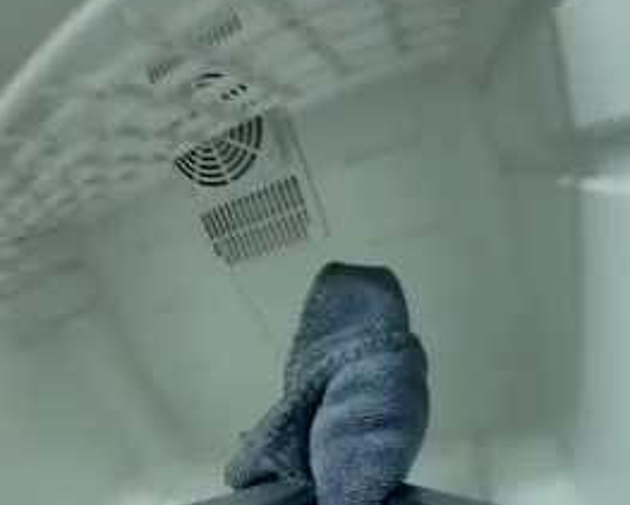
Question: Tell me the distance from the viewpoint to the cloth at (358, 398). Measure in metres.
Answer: 0.095 metres

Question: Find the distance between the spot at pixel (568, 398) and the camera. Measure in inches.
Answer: 5.5 inches

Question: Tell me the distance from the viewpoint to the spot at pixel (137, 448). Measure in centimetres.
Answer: 30.5 centimetres

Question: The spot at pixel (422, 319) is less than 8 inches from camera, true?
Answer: no

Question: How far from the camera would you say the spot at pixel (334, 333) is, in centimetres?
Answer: 10.9 centimetres

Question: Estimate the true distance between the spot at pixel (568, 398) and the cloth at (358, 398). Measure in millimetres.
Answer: 122 millimetres

